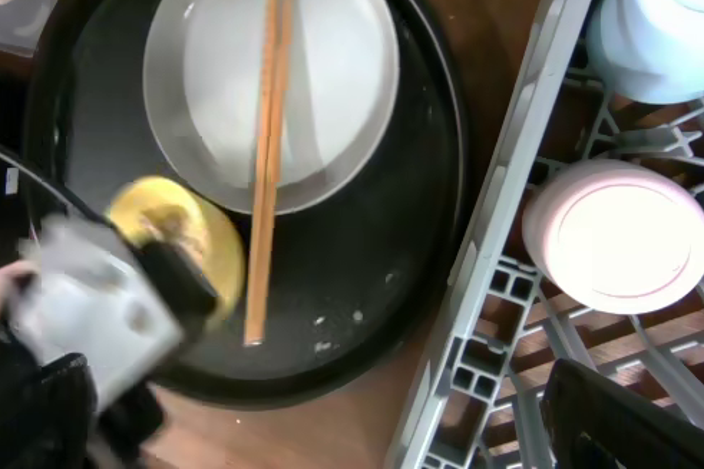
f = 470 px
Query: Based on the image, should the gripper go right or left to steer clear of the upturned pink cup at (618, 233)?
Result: Left
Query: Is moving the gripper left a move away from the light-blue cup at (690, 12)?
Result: Yes
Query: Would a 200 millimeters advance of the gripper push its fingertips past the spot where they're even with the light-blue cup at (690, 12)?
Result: Yes
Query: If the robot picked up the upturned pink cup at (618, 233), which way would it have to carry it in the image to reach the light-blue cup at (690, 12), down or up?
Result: Up
